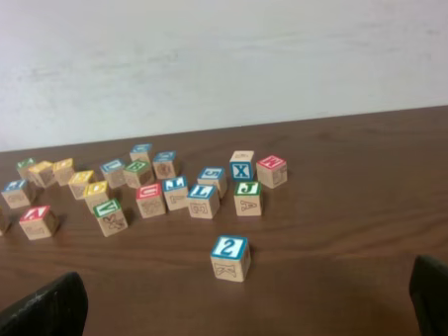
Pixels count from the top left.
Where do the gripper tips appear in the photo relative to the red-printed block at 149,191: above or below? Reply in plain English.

The gripper tips appear below the red-printed block at 149,191 in the photo.

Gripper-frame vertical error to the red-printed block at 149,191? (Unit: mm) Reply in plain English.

You'd move 114 millimeters down.

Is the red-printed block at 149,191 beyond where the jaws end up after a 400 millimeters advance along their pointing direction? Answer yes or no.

No

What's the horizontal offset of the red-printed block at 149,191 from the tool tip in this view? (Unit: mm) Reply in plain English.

Estimate: 113 millimeters to the left.

